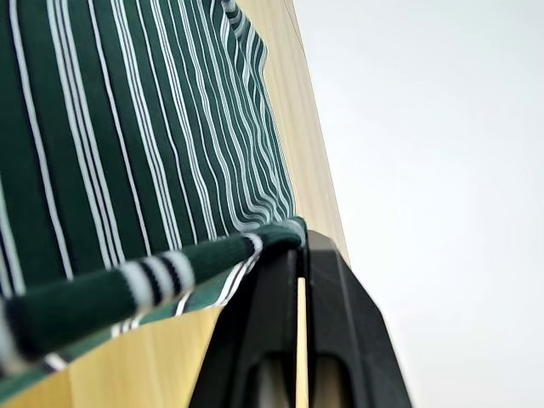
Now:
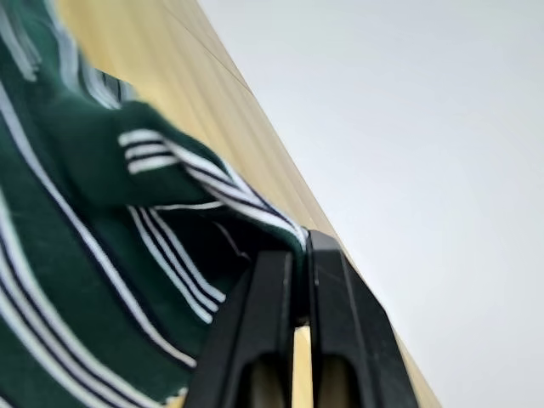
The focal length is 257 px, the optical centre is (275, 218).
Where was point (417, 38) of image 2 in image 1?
[480, 61]
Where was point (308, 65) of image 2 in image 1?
[372, 48]
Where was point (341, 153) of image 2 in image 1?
[373, 144]
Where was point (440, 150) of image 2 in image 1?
[462, 170]
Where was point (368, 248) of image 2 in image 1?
[367, 237]
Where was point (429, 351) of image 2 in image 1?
hidden
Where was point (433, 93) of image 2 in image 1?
[475, 117]
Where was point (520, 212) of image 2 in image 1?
[508, 245]
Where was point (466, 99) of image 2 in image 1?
[501, 132]
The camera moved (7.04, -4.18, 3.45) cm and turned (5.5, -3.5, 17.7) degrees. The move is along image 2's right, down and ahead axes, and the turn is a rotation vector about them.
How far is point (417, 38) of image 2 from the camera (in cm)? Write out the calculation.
In image 1: (480, 61)
Lens distortion: small
Corrected for the turn = (480, 61) rotated by (-5.5, 3.5, -17.7) degrees = (439, 32)
Parallax in x = 439 - 417 = 22 px
Pixels from centre = 439 - 275 = 164 px
Depth = (focal length × move right - pixels from centre × move ahead) / parallax = (257 × 7.04 - 164 × 3.45) / 22 = (1809.28 - 565.8) / 22 = 1243.48 / 22 = 56.5 cm
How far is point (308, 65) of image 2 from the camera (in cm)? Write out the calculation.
In image 1: (372, 48)
Lens distortion: small
Corrected for the turn = (372, 48) rotated by (-5.5, 3.5, -17.7) degrees = (333, 56)
Parallax in x = 333 - 308 = 25 px
Pixels from centre = 333 - 275 = 58 px
Depth = (focal length × move right - pixels from centre × move ahead) / parallax = (257 × 7.04 - 58 × 3.45) / 25 = (1809.28 - 200.1) / 25 = 1609.18 / 25 = 64.4 cm
